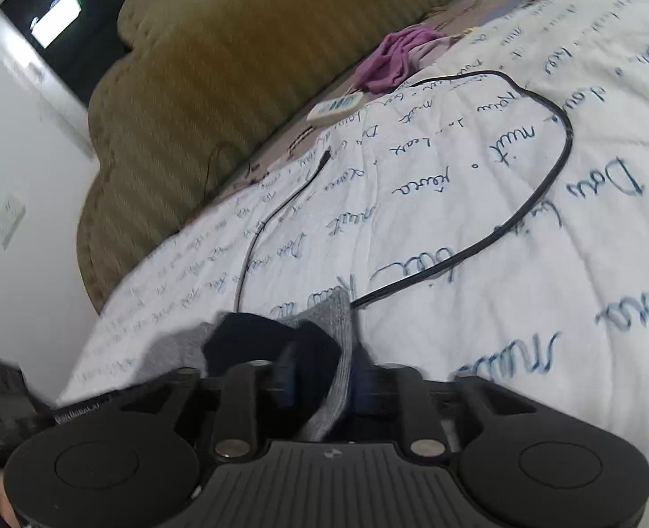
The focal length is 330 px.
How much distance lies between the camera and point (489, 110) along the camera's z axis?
0.671 ft

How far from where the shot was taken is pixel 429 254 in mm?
158

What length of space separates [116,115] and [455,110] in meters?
0.959

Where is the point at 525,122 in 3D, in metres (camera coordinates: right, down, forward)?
(0.124, -0.089, 0.166)

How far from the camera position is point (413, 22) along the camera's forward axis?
3.582ft

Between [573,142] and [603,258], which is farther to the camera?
[573,142]

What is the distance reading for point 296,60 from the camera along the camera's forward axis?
96.1 centimetres

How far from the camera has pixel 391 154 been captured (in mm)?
255

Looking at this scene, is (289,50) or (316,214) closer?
(316,214)

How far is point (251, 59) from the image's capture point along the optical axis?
0.900 meters

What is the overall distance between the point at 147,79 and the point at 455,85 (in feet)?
3.009

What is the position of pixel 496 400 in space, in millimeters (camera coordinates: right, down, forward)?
(43, 34, 70)

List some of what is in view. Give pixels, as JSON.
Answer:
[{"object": "wall socket", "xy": [10, 218]}]

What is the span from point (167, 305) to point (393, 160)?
323 mm

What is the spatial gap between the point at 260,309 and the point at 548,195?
0.194 m

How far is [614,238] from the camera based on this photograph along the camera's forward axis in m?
0.089

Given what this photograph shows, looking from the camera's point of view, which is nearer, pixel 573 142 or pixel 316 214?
pixel 573 142

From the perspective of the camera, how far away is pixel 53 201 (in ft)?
2.550
